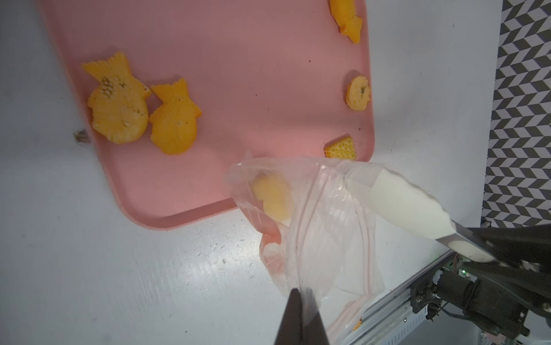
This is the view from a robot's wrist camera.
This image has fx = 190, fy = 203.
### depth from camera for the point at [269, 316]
About 26.5 centimetres.

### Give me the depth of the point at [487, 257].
I'd say 15.4 centimetres.

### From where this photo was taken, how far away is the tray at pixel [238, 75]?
Roughly 20.3 centimetres.

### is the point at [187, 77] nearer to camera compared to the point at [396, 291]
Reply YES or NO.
YES

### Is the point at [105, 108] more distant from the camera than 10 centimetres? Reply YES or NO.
YES

